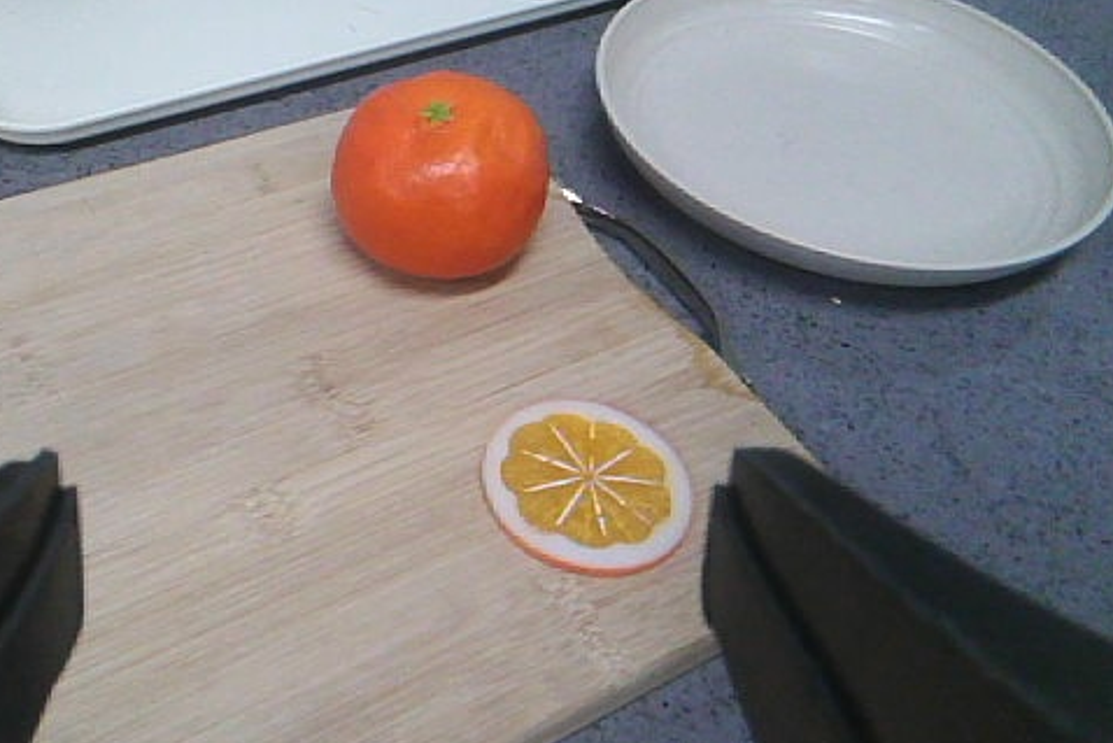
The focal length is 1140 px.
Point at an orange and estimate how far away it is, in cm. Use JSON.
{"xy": [443, 150], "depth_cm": 34.9}
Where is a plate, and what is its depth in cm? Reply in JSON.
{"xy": [862, 126], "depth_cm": 47.4}
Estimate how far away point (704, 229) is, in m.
0.429
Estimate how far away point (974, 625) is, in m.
0.076
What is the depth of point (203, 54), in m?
0.488
